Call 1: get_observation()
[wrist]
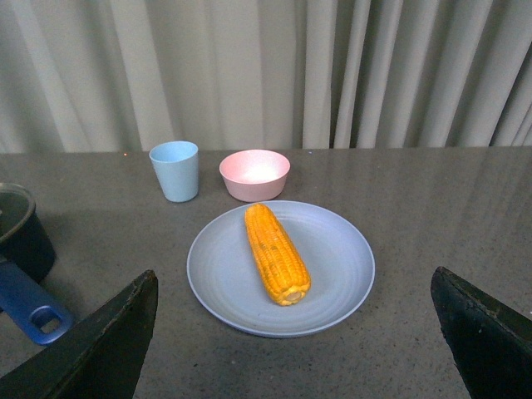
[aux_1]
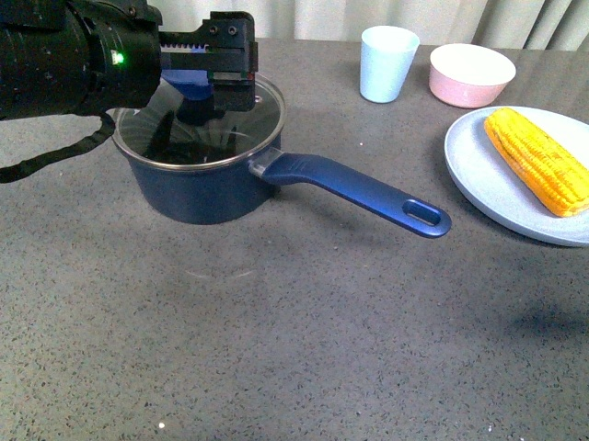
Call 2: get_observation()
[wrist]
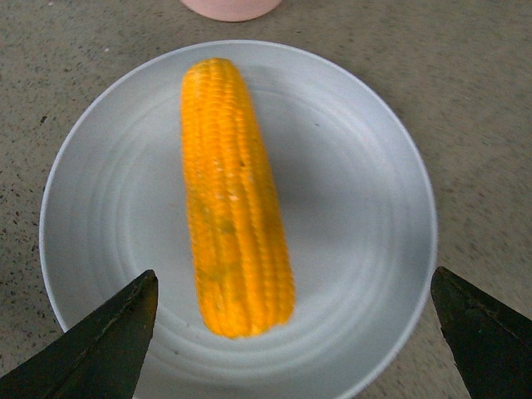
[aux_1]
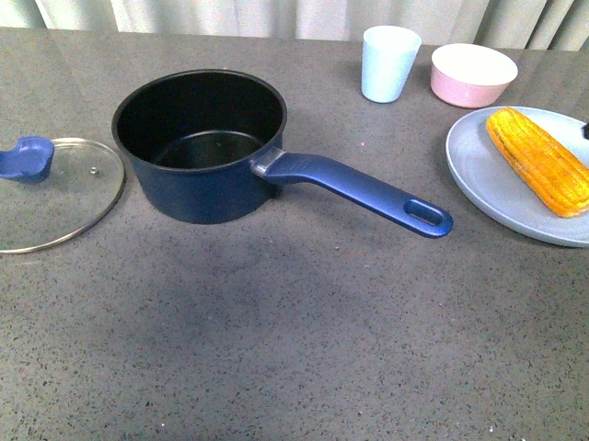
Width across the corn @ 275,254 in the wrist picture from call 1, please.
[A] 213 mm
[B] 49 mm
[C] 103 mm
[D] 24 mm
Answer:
[B] 49 mm
